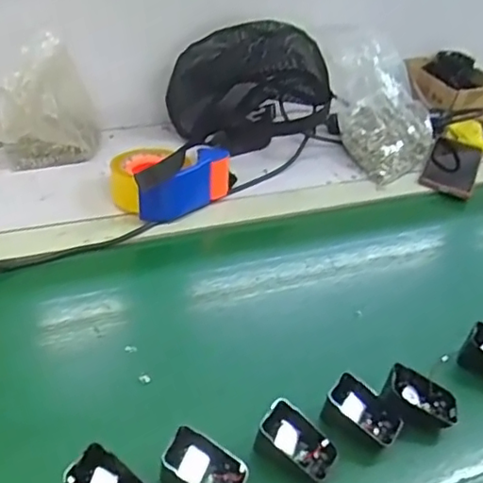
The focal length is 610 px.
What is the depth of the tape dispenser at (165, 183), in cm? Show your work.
Endpoints: (110, 188), (234, 180)
Real size: about 16.5 cm
Size in pixels = sqrt((234 - 110)^2 + (188 - 180)^2) = 124 px
Depth = focal length * real size / size in pixels = 610 * 16.5 / 124 = 81.2 cm
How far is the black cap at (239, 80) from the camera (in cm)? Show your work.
Endpoints: (165, 95), (332, 94)
Real size: about 25.9 cm
Size in pixels = sqrt((332 - 165)^2 + (95 - 94)^2) = 167 px
Depth = focal length * real size / size in pixels = 610 * 25.9 / 167 = 94.6 cm
